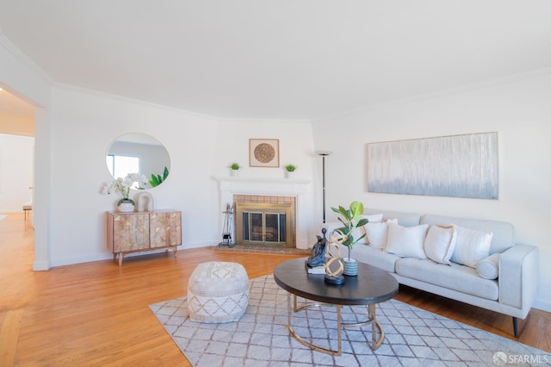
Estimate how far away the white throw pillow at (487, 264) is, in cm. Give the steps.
Endpoints: (494, 253), (493, 280)
True size ≈ 23.7 cm
Size in the image = √((494 - 493)² + (280 - 253)²) = 27 px
Focal length ≈ 270 px
Depth = focal length × true size / size in the image = 270 × 23.7 / 27 = 237.0 cm
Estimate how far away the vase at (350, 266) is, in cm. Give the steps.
Endpoints: (350, 258), (350, 276)
True size ≈ 15.4 cm
Size in the image = 276 - 258 = 18 px
Depth = focal length × true size / size in the image = 270 × 15.4 / 18 = 231.0 cm
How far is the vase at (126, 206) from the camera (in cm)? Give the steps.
Endpoints: (116, 207), (134, 207)
True size ≈ 27.6 cm
Size in the image = 134 - 116 = 18 px
Depth = focal length × true size / size in the image = 270 × 27.6 / 18 = 414.0 cm
